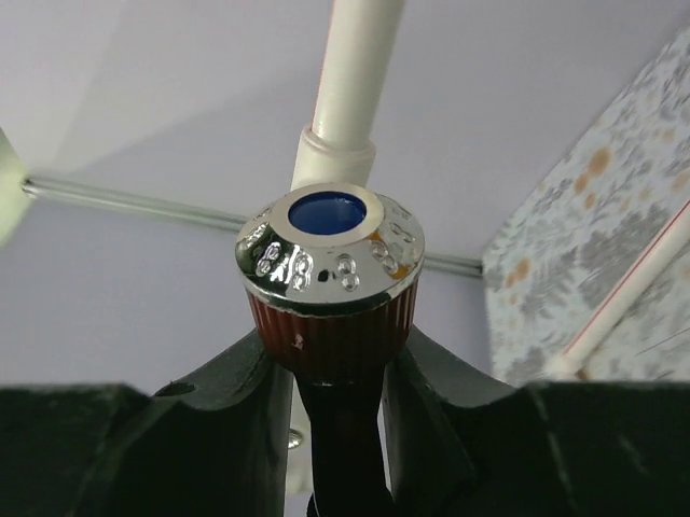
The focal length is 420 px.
Need depth of the spot at pixel (423, 376) from the camera.
[A] 6.1 in [B] 3.2 in
Answer: [B]
Not the pixel distance, the real one: how far is the spot at pixel (165, 308) from the spot at pixel (423, 376)?
[A] 30.2 in [B] 52.6 in
Answer: [A]
Which one is closer up, the spot at pixel (396, 215) or the spot at pixel (165, 308)?
[A] the spot at pixel (396, 215) [B] the spot at pixel (165, 308)
Answer: [A]
